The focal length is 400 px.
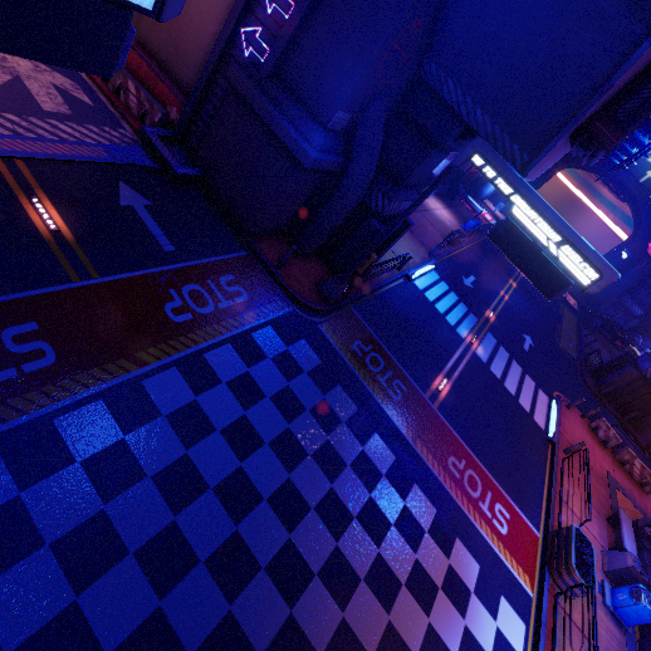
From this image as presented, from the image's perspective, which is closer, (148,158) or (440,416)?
(148,158)

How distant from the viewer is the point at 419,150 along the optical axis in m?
14.4

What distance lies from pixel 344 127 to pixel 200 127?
222 inches

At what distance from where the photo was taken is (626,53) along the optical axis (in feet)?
27.4

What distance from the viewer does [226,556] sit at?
26.1ft

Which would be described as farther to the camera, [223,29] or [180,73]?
[180,73]

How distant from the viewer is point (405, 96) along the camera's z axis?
1374 centimetres

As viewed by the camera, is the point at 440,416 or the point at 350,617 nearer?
the point at 350,617

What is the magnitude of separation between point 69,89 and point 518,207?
1525 cm

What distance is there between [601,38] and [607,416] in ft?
88.9

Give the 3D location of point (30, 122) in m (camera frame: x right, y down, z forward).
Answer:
(-8.70, -6.00, 11.13)

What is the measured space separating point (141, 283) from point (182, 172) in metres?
5.41

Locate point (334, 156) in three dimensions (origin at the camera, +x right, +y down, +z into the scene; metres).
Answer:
(0.29, -5.63, 12.97)

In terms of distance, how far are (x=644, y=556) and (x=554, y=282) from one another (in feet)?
44.5

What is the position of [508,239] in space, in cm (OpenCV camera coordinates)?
(521, -251, 1157)

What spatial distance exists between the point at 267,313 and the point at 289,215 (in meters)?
4.35

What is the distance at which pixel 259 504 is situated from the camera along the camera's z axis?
29.4 ft

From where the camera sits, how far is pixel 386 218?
1636cm

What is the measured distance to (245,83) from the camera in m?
12.3

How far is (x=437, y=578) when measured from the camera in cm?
1094

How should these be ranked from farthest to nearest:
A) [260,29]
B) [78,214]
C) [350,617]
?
[260,29]
[78,214]
[350,617]

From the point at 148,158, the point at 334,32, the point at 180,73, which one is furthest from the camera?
the point at 180,73

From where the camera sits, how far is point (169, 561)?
7295mm
